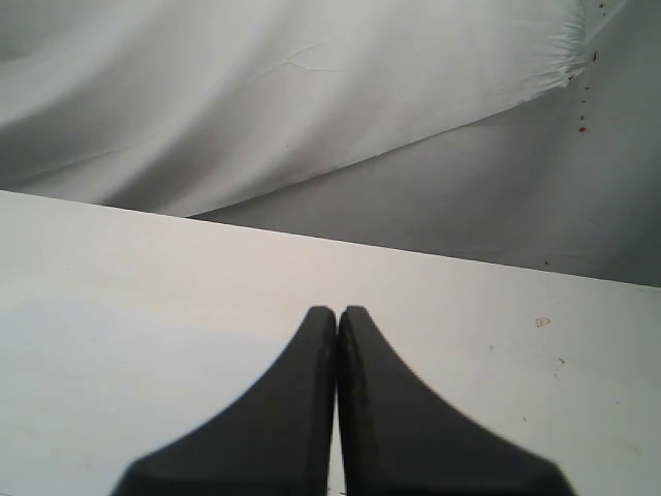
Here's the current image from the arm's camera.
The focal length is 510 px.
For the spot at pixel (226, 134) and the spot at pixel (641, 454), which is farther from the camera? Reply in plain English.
The spot at pixel (226, 134) is the farther one.
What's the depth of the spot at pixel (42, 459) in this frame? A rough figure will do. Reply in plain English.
373mm, roughly.
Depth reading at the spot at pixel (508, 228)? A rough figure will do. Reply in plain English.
The depth is 948mm.
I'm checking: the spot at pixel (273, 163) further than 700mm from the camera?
yes
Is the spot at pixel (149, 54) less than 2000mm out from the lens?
yes
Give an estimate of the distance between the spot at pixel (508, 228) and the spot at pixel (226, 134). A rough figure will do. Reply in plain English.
Around 587mm.
